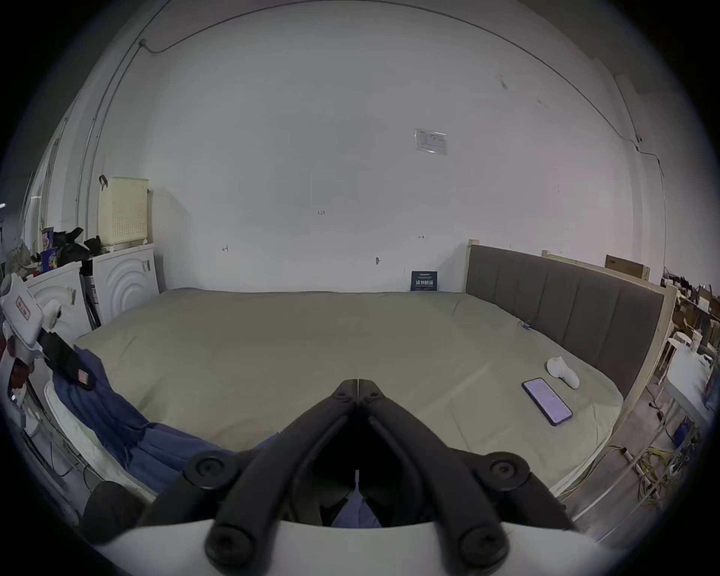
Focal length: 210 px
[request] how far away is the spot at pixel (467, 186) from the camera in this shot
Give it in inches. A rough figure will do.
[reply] About 46 in
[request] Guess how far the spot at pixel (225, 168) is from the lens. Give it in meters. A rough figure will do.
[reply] About 1.06 m
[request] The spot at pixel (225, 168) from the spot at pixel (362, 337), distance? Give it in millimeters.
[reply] About 1334 mm
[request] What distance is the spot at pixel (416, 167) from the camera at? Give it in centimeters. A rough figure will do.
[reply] About 114 cm
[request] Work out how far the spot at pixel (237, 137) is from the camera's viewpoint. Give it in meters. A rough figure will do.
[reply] About 1.01 m
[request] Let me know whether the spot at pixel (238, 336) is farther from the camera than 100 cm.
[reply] No
